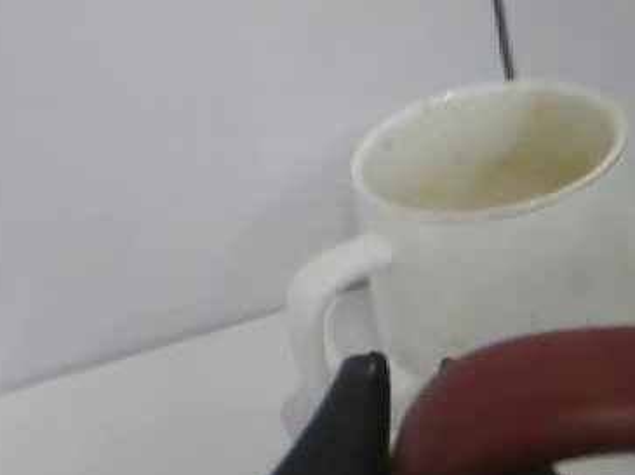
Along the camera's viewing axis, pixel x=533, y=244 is 22 centimeters out.
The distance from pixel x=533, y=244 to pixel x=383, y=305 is 6 centimeters.
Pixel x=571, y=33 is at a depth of 31 centimeters.
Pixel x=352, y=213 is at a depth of 34 centimeters.
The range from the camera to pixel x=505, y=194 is 29 centimeters.
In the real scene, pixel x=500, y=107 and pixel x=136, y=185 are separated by 13 centimeters, point to point.
